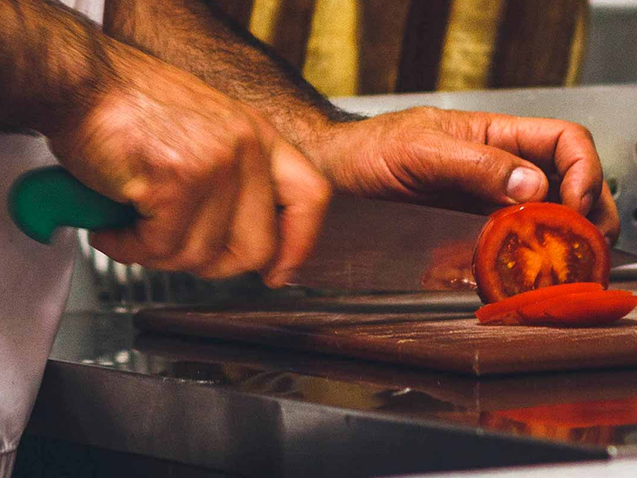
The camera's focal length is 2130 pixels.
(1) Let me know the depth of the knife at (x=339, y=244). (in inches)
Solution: ~43.9 inches
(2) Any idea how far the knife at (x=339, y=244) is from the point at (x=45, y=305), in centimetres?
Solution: ~15.6 centimetres
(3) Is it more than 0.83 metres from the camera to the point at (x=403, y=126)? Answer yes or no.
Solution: yes
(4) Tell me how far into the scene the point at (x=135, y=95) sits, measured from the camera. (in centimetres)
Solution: ~101.7 centimetres
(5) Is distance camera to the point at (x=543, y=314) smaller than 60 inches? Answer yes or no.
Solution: yes
